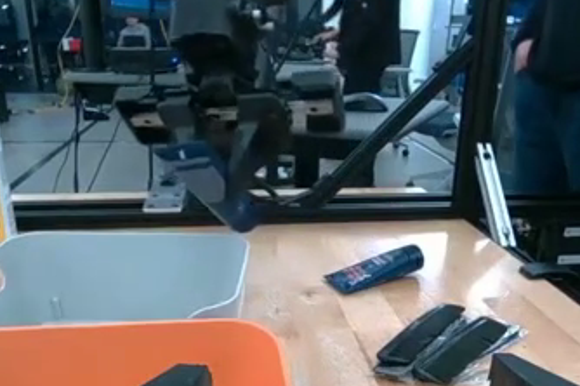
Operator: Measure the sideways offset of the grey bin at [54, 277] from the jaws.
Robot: Best guess: 218 millimeters left.
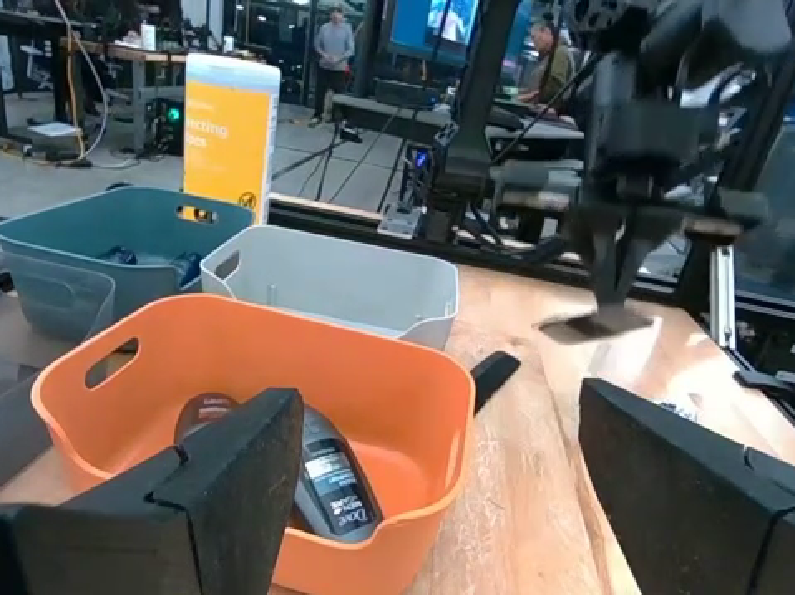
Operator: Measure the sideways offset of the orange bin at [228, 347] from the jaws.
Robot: Best guess: 118 millimeters left.
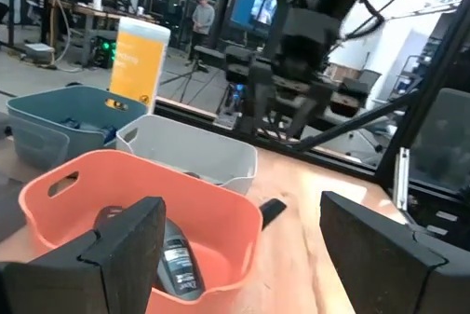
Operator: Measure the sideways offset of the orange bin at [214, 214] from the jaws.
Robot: Best guess: 10 millimeters left.
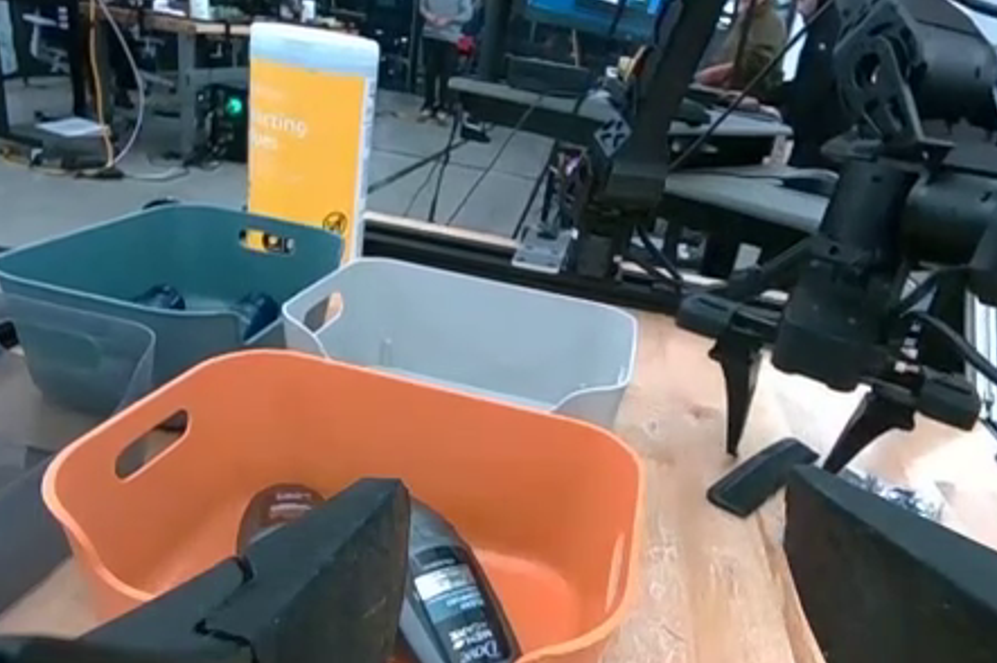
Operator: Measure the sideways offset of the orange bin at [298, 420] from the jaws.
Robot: Best guess: 122 millimeters left.
